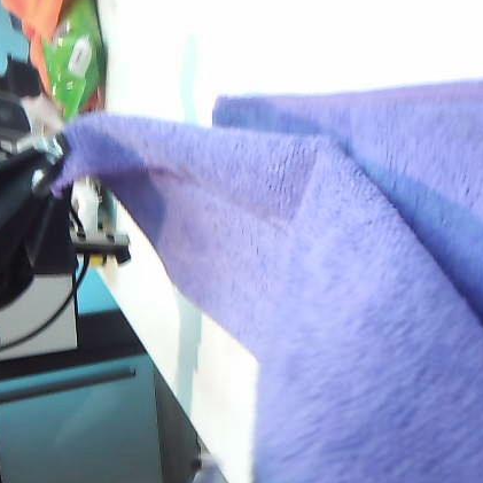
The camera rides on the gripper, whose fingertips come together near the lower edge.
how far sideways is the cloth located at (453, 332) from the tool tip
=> My estimate is 4.4 cm right.
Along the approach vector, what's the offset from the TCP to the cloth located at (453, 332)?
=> 4.1 cm more.
